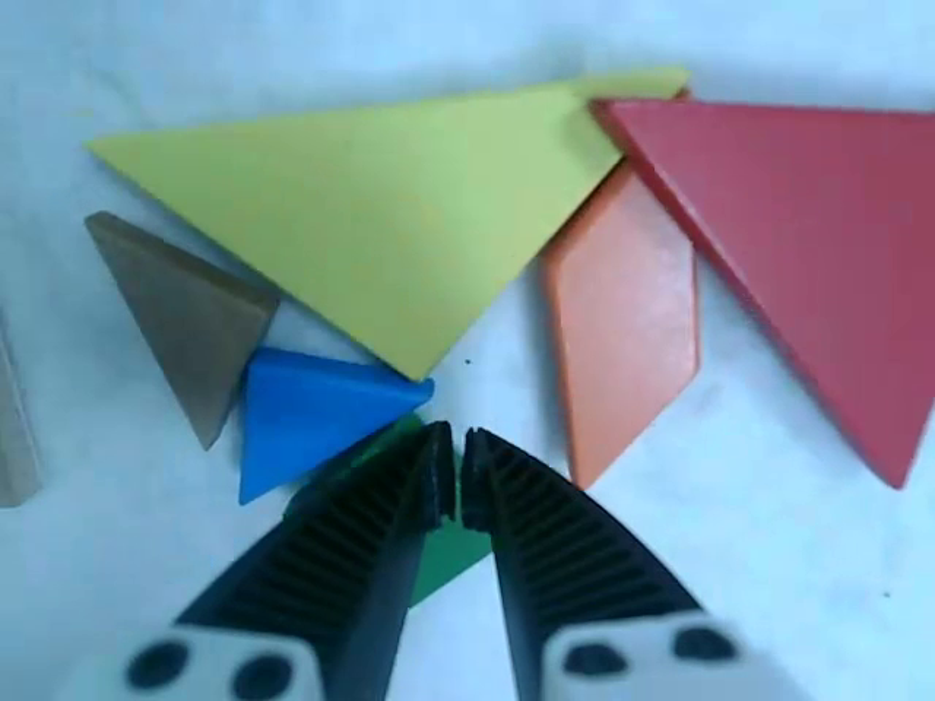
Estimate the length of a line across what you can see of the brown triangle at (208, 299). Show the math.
Real span ≈ 2.2 cm
Edge pixels: (142, 335), (245, 280)
Span in pixels = √((245 − 142)² + (335 − 280)²) = 117 px
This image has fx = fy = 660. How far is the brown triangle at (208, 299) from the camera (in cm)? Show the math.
Distance = focal length × real span / span in pixels = 660 × 2.2 / 117 = 12.4 cm
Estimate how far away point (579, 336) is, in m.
0.117
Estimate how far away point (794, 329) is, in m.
0.113
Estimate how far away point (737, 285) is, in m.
0.111
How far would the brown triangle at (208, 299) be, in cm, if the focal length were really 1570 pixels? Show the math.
Distance = focal length × real span / span in pixels = 1570 × 2.2 / 117 = 29.5 cm
